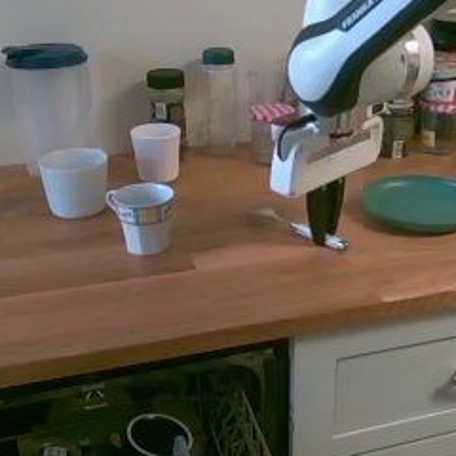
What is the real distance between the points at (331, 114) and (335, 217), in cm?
25.3
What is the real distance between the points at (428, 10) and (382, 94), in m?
0.14
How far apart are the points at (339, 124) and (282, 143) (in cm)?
7.9
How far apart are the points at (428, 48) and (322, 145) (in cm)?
18.1
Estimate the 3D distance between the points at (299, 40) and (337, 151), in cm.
21.2
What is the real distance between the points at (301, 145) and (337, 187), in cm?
12.2
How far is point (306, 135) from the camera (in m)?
0.93
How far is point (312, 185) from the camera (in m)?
0.96
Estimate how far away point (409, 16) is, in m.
0.70
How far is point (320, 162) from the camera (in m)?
0.96
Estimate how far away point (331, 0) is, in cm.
87.4
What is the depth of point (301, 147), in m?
0.92
